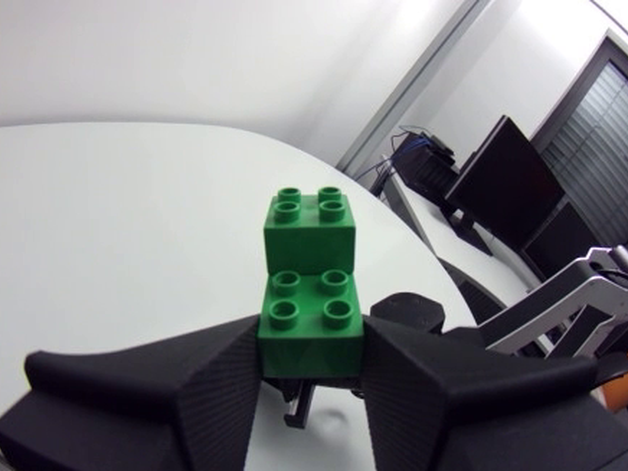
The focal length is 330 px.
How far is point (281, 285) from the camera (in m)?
0.11
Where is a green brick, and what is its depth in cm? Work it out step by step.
Position in the image: (310, 228)
Edges: (264, 231), (355, 231)
Size in the image = 355 - 264 = 91 px
Real size ≈ 3.2 cm
Distance from the camera = focal length * real size / size in the image = 330 * 3.2 / 91 = 11.6 cm
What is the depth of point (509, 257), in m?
1.79
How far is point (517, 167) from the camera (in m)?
1.17
